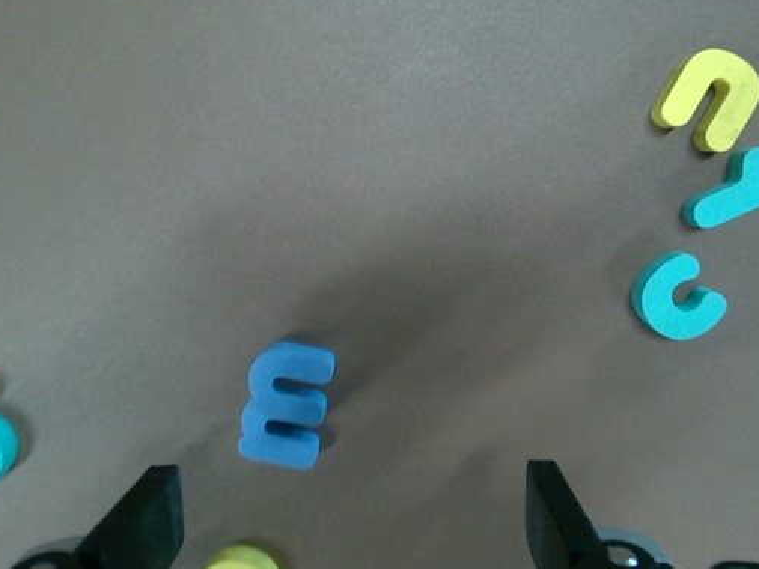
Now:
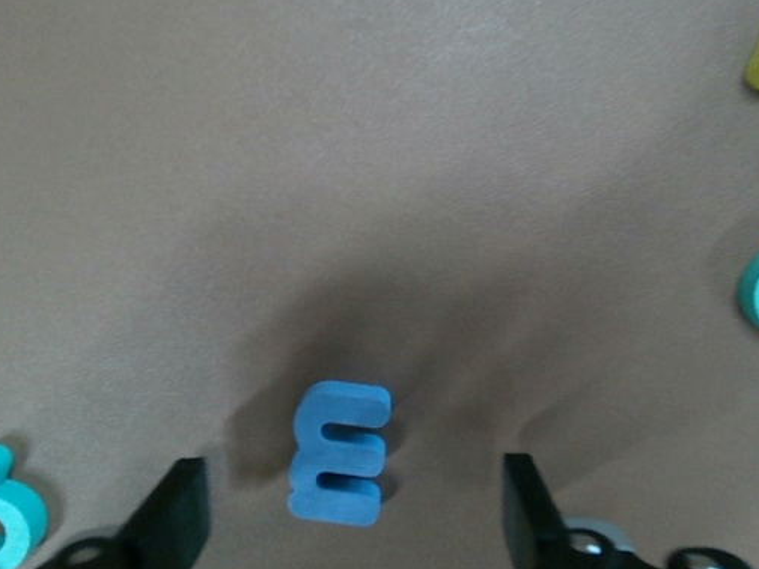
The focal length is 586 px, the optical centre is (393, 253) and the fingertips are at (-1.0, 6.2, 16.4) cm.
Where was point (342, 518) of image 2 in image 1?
[285, 461]
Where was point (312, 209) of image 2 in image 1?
[280, 192]
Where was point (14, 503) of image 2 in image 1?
out of view
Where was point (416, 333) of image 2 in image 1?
[361, 306]
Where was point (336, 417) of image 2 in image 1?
[286, 373]
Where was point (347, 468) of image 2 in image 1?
[292, 418]
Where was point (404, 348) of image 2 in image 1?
[350, 318]
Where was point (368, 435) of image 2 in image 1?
[313, 391]
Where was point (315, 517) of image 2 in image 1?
[261, 458]
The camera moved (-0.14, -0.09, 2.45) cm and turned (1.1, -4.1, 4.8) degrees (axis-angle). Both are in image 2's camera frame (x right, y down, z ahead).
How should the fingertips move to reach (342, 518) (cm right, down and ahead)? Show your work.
Match in image 1: (285, 461)
Lens distortion: small
With the camera's turn undone = (285, 461) rotated by (-1.1, 4.1, -4.8) degrees = (345, 478)
Disparity in y = 478 - 518 = -40 px
Pixels from centre = 478 - 253 = 225 px
Depth = (focal length * move down - pixels from centre * move ahead) / disparity = (586 * (-0.09) - 225 * 2.45) / (-40) = (-52.74 - 551.25) / (-40) = -603.99 / (-40) = 15.1 cm
Right of the camera = (x - centre x) * depth / focal length = (342 - 393) * 15.1 / 586 = -1.3 cm
Down from the camera = (y - centre y) * depth / focal length = (518 - 253) * 15.1 / 586 = 6.8 cm
From the fingertips = (right, down, depth) - fingertips = (-1.3, 6.8, 15.1) - (-1.0, 6.2, 16.4) = (-0.3, 0.6, -1.3) cm
Between the fingers? yes
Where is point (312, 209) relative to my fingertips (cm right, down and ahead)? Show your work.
Match in image 1: (280, 192)
Lens distortion: small
With the camera's turn undone = (280, 192) rotated by (-1.1, 4.1, -4.8) degrees = (319, 212)
Disparity in x = 319 - 312 = 7 px, too small to triangulate
Depth by eye ~ 14.6 cm
Right of the camera = (x - centre x) * depth / focal length = (312 - 393) * 14.6 / 586 = -2.0 cm
Down from the camera = (y - centre y) * depth / focal length = (209 - 253) * 14.6 / 586 = -1.1 cm
From the fingertips = (right, down, depth) - fingertips = (-2.0, -1.1, 14.6) - (-1.0, 6.2, 16.4) = (-1.0, -7.3, -1.8) cm
Between the fingers? no
